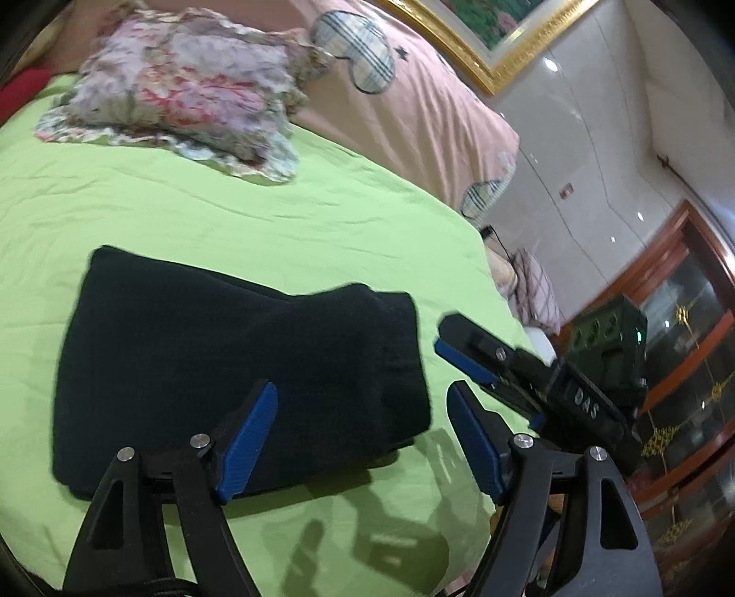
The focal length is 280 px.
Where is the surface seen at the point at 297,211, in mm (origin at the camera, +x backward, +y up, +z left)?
(-382, 139, 92)

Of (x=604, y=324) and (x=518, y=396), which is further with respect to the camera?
(x=518, y=396)

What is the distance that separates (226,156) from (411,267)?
343 mm

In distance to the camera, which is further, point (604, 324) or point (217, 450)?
point (604, 324)

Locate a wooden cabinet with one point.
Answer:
(679, 348)

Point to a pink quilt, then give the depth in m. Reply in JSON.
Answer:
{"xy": [404, 106], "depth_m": 0.500}

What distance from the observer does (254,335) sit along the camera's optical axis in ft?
0.540

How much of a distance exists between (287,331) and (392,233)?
0.376 m

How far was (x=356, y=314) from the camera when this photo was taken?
181mm

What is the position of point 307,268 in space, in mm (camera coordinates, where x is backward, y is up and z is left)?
(-326, 47, 64)

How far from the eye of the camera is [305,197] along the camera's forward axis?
0.409 meters

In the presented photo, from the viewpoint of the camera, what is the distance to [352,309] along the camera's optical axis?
18.2cm

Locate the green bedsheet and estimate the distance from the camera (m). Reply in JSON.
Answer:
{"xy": [183, 215], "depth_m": 0.257}

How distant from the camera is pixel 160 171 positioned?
0.256 meters

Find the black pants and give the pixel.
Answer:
[220, 362]

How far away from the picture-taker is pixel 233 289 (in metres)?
0.175

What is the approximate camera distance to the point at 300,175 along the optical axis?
429mm

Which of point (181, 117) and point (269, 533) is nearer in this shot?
point (269, 533)

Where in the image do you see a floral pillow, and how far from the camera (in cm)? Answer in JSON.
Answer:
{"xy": [183, 96], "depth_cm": 24.5}

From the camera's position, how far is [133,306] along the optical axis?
0.141 m

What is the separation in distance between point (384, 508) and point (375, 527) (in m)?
0.019

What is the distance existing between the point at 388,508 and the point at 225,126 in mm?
488
